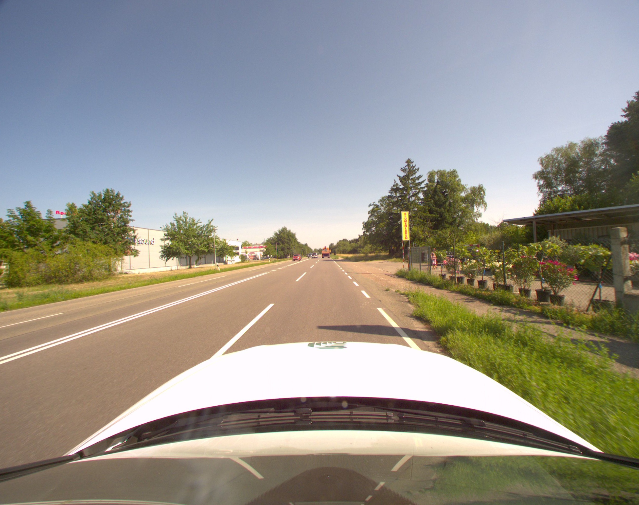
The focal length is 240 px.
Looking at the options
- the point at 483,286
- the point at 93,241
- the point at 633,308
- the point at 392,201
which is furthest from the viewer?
the point at 392,201

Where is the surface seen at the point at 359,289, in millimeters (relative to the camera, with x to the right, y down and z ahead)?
(1448, 1536, 9776)

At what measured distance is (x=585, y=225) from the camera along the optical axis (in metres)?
14.9

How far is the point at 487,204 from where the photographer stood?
46.1 m

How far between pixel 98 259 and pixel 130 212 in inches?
314

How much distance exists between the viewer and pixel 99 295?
11.3 meters

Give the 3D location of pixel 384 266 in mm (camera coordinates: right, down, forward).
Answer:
(6695, 1658, 26436)

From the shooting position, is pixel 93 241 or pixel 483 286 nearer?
pixel 483 286

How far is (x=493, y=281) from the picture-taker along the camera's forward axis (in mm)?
8816

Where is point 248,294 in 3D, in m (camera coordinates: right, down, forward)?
(-2.92, 1.64, 9.24)

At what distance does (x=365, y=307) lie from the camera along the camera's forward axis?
655 centimetres

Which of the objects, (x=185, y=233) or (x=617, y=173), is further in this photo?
(x=185, y=233)

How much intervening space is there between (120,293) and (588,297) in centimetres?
1754

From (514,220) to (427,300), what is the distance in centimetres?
1384

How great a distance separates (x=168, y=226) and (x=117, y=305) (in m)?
30.2

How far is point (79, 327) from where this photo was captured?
5.40 meters

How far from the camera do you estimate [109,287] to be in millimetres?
13942

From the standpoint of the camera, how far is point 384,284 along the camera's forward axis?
38.2 feet

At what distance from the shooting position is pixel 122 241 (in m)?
24.4

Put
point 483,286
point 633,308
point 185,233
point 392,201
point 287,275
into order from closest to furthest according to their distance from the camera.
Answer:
point 633,308 < point 483,286 < point 287,275 < point 185,233 < point 392,201

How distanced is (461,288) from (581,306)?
326cm

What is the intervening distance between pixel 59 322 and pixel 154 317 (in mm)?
2470

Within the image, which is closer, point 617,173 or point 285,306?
point 285,306
